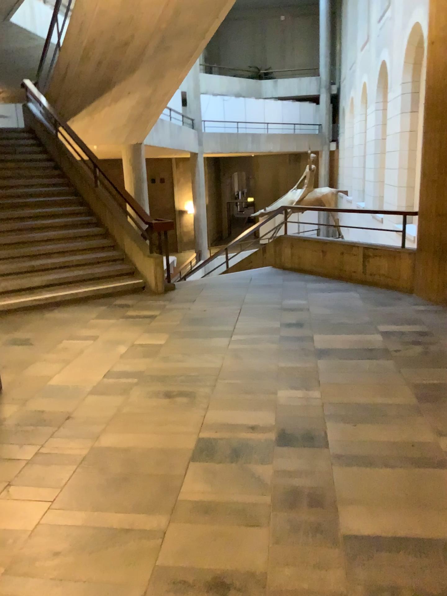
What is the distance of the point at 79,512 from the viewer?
7.64ft

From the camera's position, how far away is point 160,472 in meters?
2.62

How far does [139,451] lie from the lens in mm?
2812

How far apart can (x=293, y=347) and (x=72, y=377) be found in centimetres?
185

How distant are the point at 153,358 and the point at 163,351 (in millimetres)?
172

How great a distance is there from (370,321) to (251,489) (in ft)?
9.39

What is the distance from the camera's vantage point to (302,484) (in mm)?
2459

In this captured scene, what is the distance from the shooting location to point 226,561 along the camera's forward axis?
1999 mm

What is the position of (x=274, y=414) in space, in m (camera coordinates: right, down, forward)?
(0.33, 0.78, 3.17)

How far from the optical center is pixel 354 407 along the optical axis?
3199 millimetres

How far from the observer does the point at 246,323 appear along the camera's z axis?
16.4ft

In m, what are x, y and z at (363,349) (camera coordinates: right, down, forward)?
(1.18, 0.48, 4.17)

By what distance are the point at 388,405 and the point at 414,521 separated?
1.11m

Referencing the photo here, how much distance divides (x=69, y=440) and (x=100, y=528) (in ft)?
2.76

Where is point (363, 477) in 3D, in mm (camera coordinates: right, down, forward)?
(705, 931, 2494)

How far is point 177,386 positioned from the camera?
3.64m

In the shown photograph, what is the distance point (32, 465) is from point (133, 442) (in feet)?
1.81

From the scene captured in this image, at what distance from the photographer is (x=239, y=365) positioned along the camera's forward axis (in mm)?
3973
